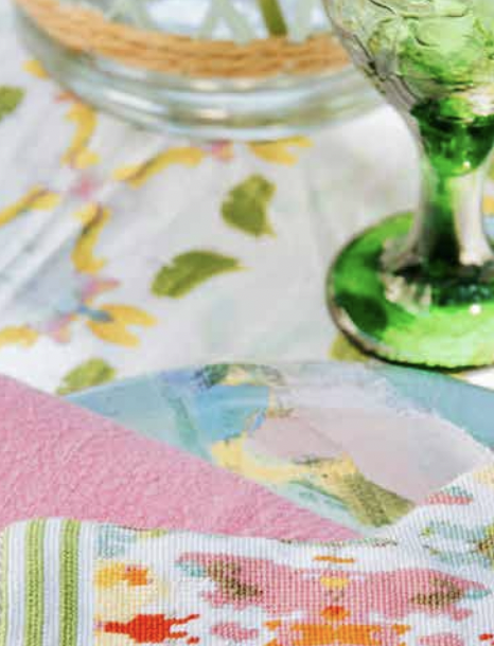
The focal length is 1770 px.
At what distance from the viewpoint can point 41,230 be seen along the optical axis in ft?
2.60

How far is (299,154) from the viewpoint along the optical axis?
2.69 ft

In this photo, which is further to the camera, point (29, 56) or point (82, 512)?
point (29, 56)

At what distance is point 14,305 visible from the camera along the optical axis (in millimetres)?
762

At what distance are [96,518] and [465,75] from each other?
0.21 m

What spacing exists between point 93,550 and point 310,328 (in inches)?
9.6

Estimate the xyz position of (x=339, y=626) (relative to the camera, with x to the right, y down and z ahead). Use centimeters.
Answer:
(3, 9, 49)

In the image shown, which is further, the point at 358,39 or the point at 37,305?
the point at 37,305

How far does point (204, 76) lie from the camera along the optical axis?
0.81m

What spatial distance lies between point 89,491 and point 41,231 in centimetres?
25

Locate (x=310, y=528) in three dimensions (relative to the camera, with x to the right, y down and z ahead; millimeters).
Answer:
(20, 65, 552)

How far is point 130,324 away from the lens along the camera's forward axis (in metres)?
0.75

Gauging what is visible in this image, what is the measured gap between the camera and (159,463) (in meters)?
0.57

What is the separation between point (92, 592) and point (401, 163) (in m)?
0.36

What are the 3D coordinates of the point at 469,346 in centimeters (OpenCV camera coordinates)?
(9, 1, 72)

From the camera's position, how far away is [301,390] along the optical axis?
631 mm

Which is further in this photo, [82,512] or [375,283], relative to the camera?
[375,283]

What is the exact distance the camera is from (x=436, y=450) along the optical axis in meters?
0.61

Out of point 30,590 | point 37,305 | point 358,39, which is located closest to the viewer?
point 30,590

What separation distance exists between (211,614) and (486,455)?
0.14m

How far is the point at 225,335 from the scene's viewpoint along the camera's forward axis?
74 centimetres

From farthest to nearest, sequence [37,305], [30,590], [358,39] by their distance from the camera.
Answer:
1. [37,305]
2. [358,39]
3. [30,590]

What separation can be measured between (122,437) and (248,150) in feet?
0.90
